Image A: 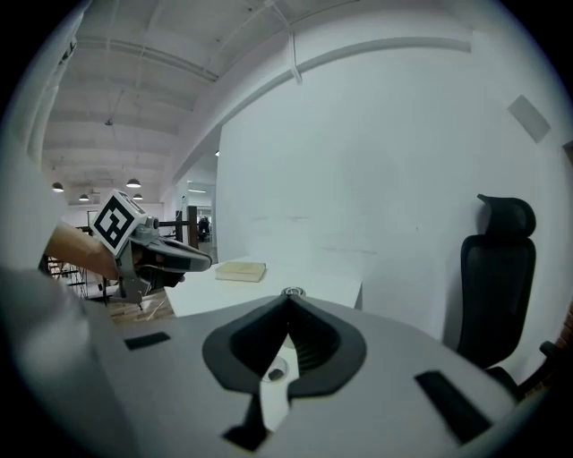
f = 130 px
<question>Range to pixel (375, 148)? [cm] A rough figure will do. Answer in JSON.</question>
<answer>{"result_cm": 50}</answer>
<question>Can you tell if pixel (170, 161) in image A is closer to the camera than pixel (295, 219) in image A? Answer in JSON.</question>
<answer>{"result": false}</answer>
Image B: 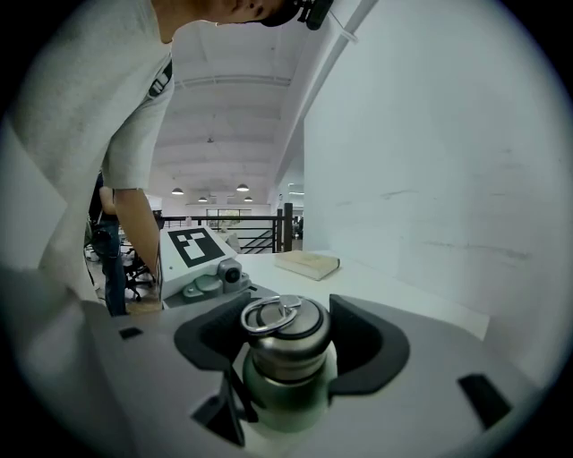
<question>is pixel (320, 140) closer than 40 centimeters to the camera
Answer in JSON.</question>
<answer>{"result": false}</answer>
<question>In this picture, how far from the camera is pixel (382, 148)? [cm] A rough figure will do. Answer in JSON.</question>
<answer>{"result_cm": 42}</answer>
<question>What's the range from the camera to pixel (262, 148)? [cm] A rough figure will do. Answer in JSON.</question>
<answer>{"result_cm": 433}</answer>
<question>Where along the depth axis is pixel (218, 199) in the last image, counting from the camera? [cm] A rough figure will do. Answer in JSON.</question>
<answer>{"result_cm": 525}</answer>
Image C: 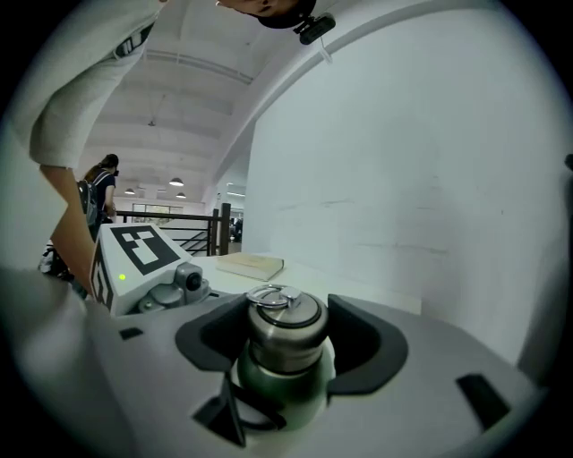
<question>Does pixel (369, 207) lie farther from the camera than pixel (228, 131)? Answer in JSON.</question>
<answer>{"result": false}</answer>
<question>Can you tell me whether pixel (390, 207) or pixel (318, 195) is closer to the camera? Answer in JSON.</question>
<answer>{"result": "pixel (390, 207)"}</answer>
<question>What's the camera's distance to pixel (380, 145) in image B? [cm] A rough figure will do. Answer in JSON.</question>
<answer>{"result_cm": 43}</answer>
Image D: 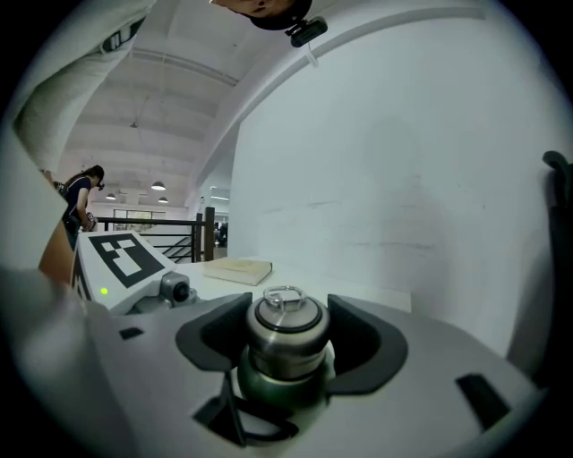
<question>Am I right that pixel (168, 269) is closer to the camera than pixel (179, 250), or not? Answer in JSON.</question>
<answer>{"result": true}</answer>
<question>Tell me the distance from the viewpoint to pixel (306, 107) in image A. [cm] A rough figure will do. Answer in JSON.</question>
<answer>{"result_cm": 67}</answer>
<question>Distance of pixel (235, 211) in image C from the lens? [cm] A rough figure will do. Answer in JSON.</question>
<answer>{"result_cm": 504}</answer>
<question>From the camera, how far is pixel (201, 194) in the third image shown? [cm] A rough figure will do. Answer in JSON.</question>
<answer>{"result_cm": 465}</answer>
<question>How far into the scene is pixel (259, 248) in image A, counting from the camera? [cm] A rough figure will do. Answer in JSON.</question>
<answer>{"result_cm": 96}</answer>
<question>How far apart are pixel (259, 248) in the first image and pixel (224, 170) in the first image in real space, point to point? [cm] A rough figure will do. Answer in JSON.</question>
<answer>{"result_cm": 91}</answer>
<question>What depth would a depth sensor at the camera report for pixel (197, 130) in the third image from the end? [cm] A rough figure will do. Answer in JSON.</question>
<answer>{"result_cm": 282}</answer>
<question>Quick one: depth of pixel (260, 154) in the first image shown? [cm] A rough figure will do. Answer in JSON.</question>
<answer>{"result_cm": 92}</answer>
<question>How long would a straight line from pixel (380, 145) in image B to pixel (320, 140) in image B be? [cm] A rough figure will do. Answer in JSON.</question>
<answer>{"result_cm": 67}</answer>
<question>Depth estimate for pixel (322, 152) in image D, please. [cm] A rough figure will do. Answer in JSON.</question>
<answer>{"result_cm": 54}</answer>
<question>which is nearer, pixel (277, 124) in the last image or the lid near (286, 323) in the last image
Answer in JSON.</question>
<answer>{"result": "lid near (286, 323) in the last image"}</answer>
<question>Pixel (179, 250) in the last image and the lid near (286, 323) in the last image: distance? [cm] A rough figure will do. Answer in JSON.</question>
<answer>{"result_cm": 374}</answer>
